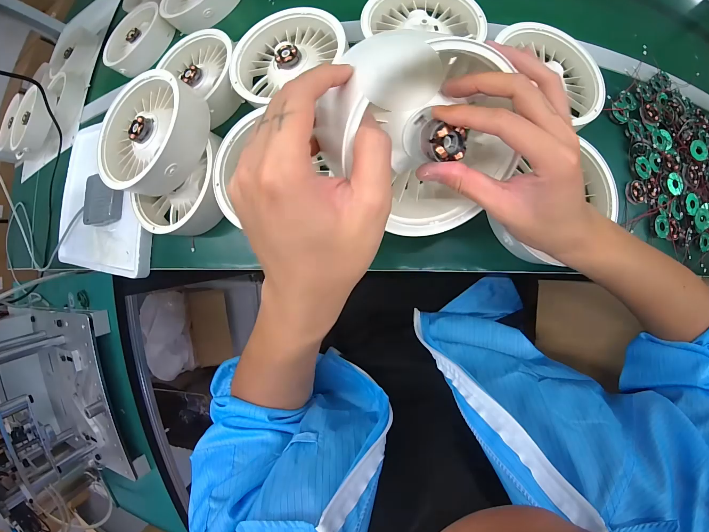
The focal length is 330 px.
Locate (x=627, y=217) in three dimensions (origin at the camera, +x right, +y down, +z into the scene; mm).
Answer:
(348, -67, 307)

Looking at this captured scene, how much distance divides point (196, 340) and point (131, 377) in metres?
0.545

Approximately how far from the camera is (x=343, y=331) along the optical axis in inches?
21.12

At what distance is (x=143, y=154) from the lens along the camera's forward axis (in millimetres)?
302

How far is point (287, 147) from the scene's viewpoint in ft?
0.451

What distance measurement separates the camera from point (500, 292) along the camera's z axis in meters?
0.459

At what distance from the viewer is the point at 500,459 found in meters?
0.174

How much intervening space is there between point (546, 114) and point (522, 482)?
0.757ft

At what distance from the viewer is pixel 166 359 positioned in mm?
825

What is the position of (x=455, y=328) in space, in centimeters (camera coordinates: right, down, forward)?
(11.4, 7.1, 35.5)

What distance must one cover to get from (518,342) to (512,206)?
0.704 feet

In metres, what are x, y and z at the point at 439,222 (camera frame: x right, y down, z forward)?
(0.063, -0.032, 0.235)

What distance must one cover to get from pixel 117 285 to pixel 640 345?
721 millimetres

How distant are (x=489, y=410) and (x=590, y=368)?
251 millimetres

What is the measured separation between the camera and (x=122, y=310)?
0.447 m

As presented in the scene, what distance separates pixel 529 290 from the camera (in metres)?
0.489

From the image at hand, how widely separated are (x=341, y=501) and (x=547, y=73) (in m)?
0.319

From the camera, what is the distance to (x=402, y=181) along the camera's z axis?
0.794 ft
